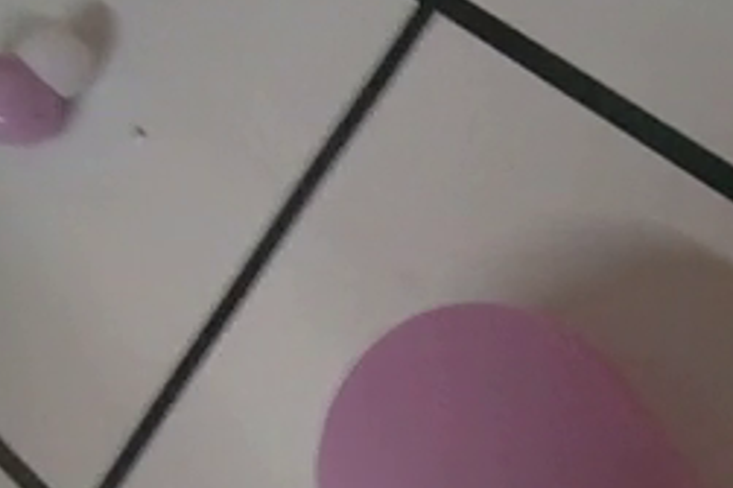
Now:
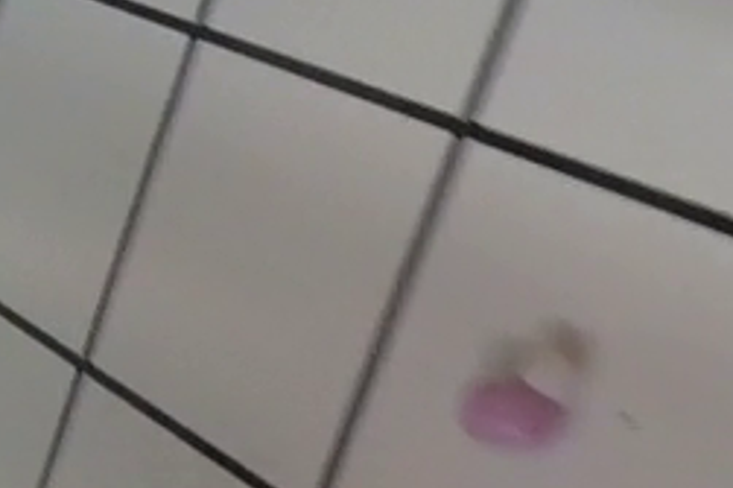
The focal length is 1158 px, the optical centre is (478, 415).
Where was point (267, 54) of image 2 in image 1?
out of view
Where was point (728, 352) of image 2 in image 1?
[268, 65]
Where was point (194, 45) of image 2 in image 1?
out of view
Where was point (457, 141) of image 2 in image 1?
out of view
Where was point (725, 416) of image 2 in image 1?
[247, 143]
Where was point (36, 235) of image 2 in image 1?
out of view
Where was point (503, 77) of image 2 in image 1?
out of view
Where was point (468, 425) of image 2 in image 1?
out of view
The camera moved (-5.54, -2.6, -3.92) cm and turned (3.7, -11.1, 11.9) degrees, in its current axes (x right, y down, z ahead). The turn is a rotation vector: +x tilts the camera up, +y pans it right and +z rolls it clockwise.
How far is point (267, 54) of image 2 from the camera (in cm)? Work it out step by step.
Same point in image 1: out of view, so can't triangulate
Estimated depth ≈ 30.2 cm
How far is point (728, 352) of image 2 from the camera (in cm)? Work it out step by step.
Same point in image 1: (268, 65)
Lens distortion: small
Corrected for the turn = (268, 65) rotated by (-3.7, 11.1, -11.9) degrees = (437, 177)
Parallax in x = 437 - 728 = -291 px
Pixels from centre = 437 - 478 = -41 px
Depth = (focal length · move right - pixels from centre · move ahead) / parallax = (1158 · (-5.54) - (-41) · (-3.92)) / (-291) = (-6415.32 - 160.72) / (-291) = -6576.04 / (-291) = 22.6 cm
